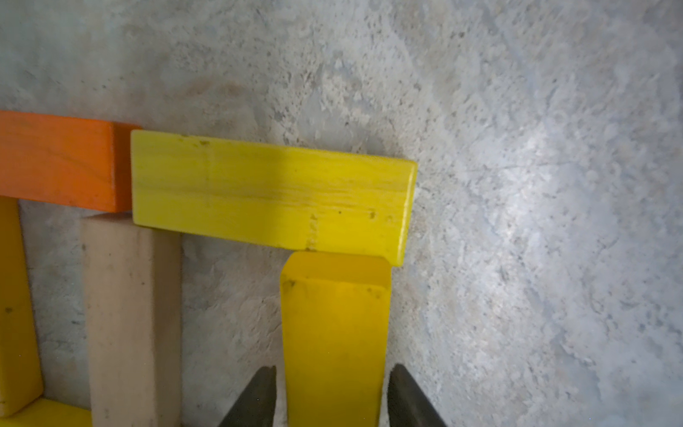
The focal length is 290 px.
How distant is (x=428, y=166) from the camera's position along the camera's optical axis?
0.09 metres

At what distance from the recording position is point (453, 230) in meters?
0.09

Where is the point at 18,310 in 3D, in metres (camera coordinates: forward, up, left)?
(0.113, -0.037, 0.133)

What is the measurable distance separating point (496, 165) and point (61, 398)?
20.0 centimetres

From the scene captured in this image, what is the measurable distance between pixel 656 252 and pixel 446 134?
71 mm

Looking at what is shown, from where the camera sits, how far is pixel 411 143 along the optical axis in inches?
3.52

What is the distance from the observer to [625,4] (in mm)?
79

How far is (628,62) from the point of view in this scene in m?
0.08

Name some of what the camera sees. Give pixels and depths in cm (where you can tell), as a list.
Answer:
- tan bar [134, 329]: 9.6 cm
- marble tabletop [556, 210]: 8.9 cm
- yellow bar [334, 334]
- orange bar [25, 161]: 9.1 cm

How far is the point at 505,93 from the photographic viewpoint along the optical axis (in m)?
0.09

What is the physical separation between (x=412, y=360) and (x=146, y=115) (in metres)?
0.12

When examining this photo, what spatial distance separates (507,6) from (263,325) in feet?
0.40

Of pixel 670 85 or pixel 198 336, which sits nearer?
pixel 670 85

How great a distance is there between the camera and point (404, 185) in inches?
3.03

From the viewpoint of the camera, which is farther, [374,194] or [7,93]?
[7,93]

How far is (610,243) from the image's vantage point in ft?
0.29

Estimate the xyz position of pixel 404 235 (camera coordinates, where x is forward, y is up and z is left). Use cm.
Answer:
(7.9, -0.6, -1.7)
